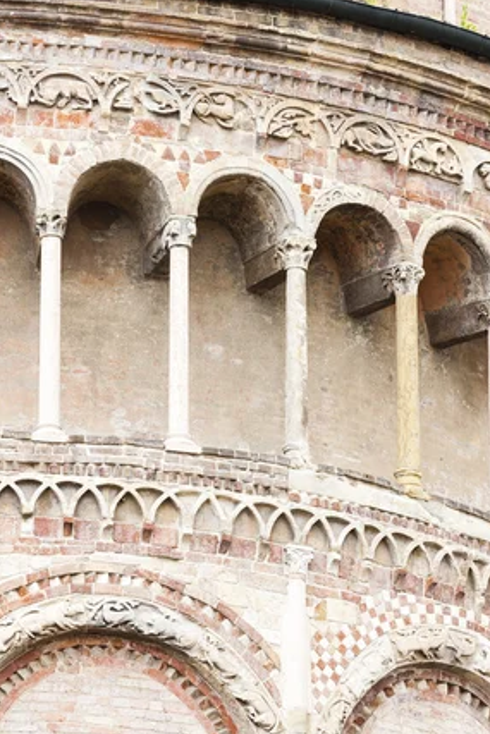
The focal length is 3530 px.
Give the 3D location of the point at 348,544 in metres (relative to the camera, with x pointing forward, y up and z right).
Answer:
(25.26, -1.27, 0.74)

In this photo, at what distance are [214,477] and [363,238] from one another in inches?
104

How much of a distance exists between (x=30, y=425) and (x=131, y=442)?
993 millimetres

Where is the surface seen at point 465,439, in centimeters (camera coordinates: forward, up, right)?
(2712, -55, 169)

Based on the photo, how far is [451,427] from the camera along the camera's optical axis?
2709cm

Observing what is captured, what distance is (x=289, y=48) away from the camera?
26215 mm

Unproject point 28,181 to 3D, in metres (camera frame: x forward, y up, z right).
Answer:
(25.51, 1.34, -1.57)

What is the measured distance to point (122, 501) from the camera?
24.7 metres

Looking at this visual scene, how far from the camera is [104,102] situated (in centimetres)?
2579

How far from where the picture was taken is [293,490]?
82.4ft

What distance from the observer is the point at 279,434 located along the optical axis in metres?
26.1

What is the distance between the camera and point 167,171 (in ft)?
84.3

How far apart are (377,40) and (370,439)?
2999mm

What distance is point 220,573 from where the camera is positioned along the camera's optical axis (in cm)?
2478

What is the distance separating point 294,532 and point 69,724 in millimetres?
2149

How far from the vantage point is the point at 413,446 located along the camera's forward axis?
1021 inches

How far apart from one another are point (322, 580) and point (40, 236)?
320 cm

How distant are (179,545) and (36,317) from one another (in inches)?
86.5
